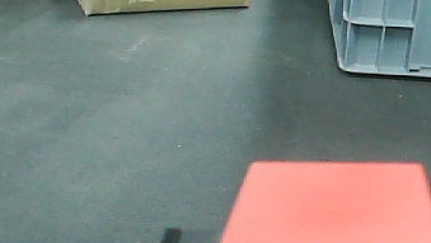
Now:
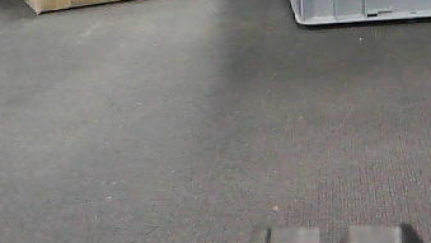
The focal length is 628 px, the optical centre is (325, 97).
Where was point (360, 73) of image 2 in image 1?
[396, 139]
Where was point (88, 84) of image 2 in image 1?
[131, 113]
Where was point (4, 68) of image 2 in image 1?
[52, 80]
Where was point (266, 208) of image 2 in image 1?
out of view
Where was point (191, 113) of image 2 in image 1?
[228, 167]
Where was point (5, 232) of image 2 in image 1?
out of view
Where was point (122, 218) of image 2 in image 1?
out of view
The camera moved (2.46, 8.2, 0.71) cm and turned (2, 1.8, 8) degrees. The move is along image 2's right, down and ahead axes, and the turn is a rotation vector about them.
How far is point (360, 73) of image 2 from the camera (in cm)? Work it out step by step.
Match in image 1: (396, 139)
Lens distortion: small
With the camera's turn undone = (396, 139) rotated by (-2, -1.8, -8) degrees = (383, 152)
Disparity in y = 152 − 73 = 79 px
Pixels from centre = 152 − 97 = 55 px
Depth = (focal length × move down − pixels from centre × move ahead) / disparity = (628 × 8.2 − 55 × 0.71) / 79 = (5149.6 − 39.05) / 79 = 5110.55 / 79 = 64.7 cm
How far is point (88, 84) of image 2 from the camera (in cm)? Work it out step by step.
Match in image 1: (131, 113)
Lens distortion: small
With the camera's turn undone = (131, 113) rotated by (-2, -1.8, -8) degrees = (114, 164)
Disparity in y = 164 − 84 = 80 px
Pixels from centre = 164 − 97 = 67 px
Depth = (focal length × move down − pixels from centre × move ahead) / disparity = (628 × 8.2 − 67 × 0.71) / 80 = (5149.6 − 47.57) / 80 = 5102.03 / 80 = 63.8 cm
